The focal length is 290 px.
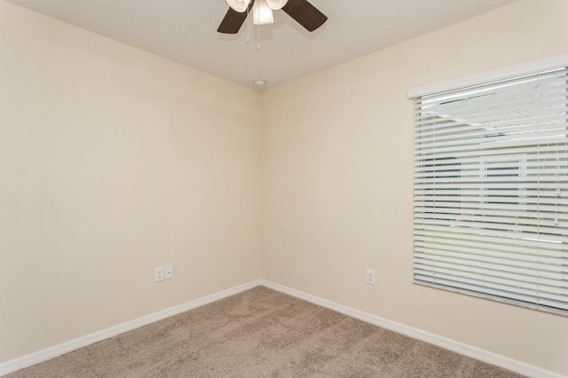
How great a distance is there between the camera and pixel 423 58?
231 cm

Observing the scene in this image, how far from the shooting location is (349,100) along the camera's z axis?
2.77 m

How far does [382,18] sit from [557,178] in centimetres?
153

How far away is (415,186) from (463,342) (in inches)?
46.0

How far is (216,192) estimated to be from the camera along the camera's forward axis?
10.4ft

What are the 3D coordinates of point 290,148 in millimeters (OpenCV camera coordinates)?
(75, -452, 3293)

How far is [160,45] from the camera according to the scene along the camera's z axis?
2.47 meters

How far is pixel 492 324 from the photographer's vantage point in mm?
2006

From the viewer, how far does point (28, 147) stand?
2.00 metres

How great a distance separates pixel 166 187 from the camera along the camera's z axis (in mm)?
2729

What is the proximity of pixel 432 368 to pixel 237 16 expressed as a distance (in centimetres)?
250

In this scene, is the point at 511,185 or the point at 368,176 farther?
the point at 368,176

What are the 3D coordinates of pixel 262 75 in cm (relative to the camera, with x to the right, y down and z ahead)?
(-23, -120, 311)

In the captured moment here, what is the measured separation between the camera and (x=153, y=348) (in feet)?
7.22

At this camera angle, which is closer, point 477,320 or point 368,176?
point 477,320

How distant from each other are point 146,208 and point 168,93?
1.08 m

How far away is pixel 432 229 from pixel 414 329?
82 cm

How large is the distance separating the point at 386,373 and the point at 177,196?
7.28ft

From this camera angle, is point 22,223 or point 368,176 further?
point 368,176

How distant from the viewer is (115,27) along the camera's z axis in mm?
2207

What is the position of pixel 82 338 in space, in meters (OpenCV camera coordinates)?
(-1.52, 1.13, 2.22)
